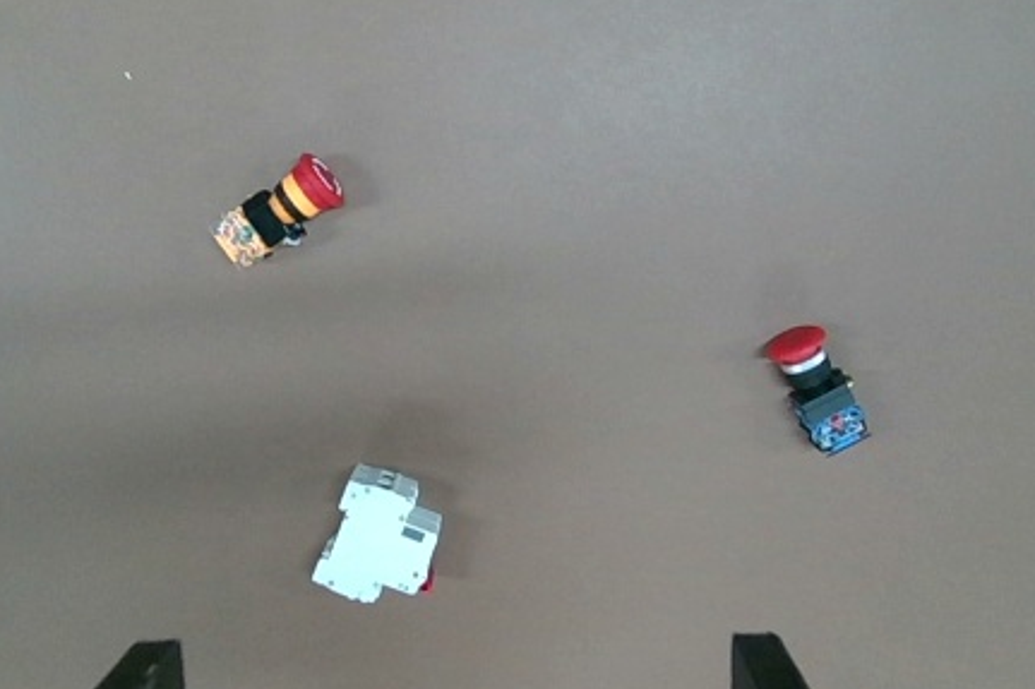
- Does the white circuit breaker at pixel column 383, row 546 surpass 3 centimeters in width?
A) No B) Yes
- B
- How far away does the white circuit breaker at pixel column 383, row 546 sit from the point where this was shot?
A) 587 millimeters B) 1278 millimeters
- A
